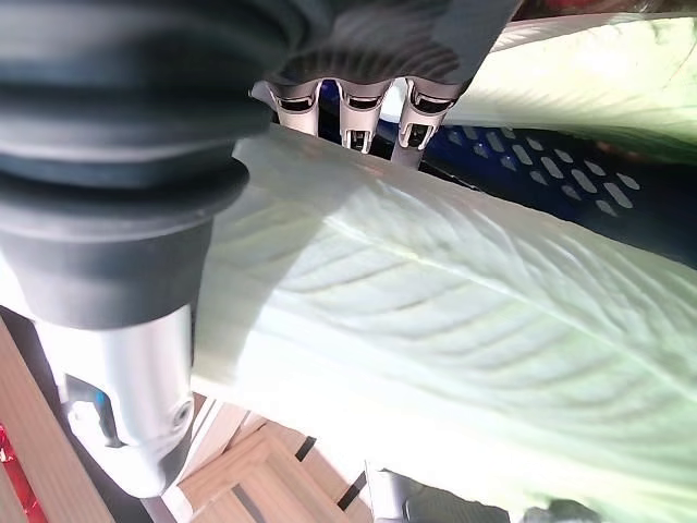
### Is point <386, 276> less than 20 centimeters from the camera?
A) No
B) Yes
B

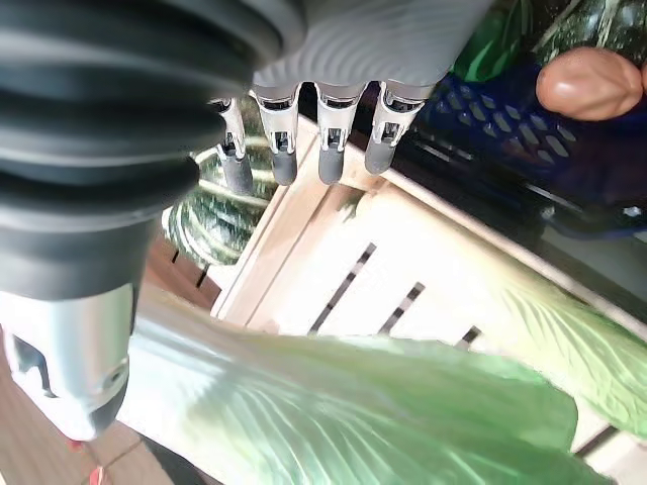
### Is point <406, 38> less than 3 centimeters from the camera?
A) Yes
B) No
B

